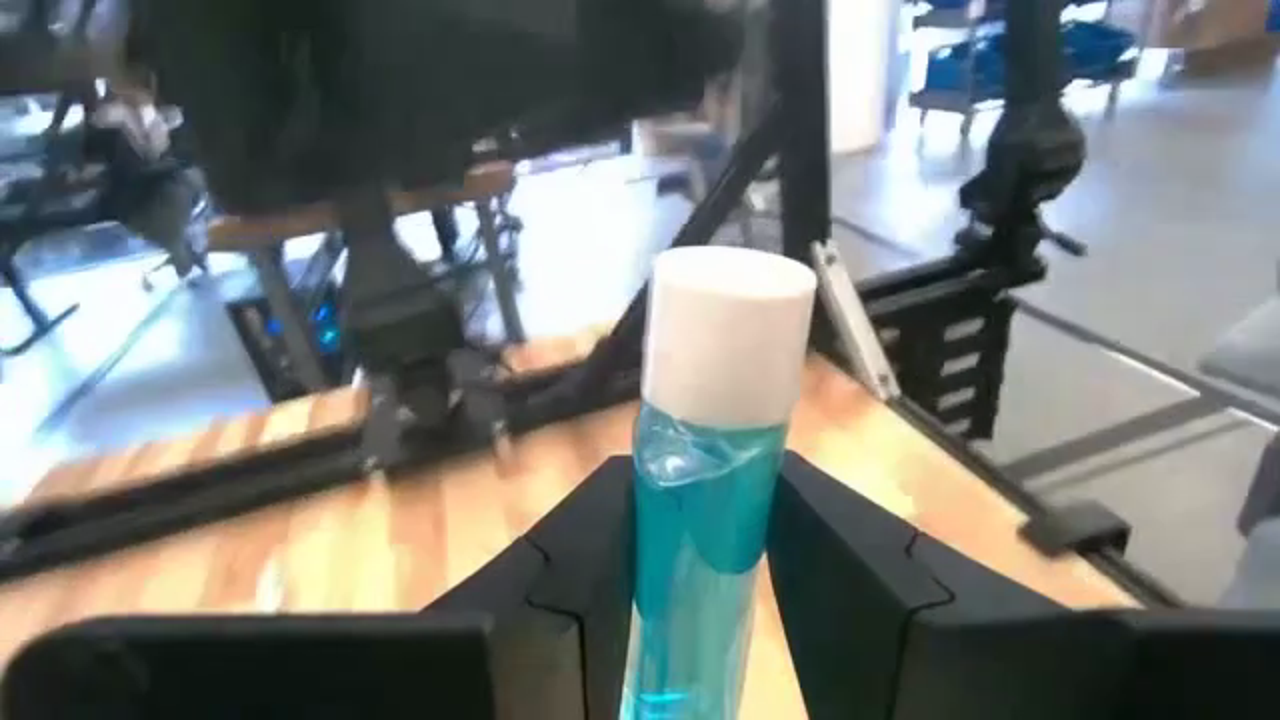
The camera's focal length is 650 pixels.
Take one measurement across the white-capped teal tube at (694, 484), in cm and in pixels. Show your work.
Actual span ≈ 2.0 cm
Edge pixels: (636, 477), (773, 495)
Span in the image = √((773 - 636)² + (495 - 477)²) = 138 px
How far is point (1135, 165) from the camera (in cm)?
343.5
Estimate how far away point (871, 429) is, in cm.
51.3
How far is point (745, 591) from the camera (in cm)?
9.8
